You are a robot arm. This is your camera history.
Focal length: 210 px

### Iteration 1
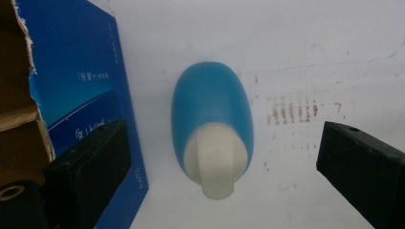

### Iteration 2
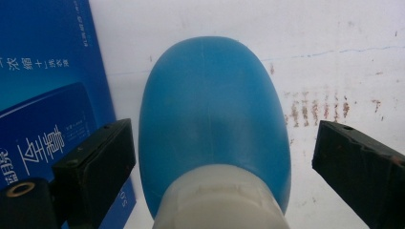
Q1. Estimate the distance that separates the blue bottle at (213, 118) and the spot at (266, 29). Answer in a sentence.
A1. The real-world distance between the blue bottle at (213, 118) and the spot at (266, 29) is approximately 0.165 m.

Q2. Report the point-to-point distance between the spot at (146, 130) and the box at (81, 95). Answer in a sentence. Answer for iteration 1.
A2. Measured point to point, the spot at (146, 130) and the box at (81, 95) are 0.136 m apart.

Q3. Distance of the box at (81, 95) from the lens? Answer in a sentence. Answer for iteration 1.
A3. The box at (81, 95) sits 0.173 m from the camera.

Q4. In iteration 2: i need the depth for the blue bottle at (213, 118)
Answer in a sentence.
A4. The camera is separated from the blue bottle at (213, 118) by 0.077 m.

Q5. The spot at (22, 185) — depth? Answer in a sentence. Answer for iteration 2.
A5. In camera coordinates, the spot at (22, 185) has a depth of 0.057 m.

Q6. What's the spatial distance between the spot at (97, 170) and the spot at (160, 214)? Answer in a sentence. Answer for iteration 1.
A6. From the spot at (97, 170) to the spot at (160, 214) it is 0.301 m.

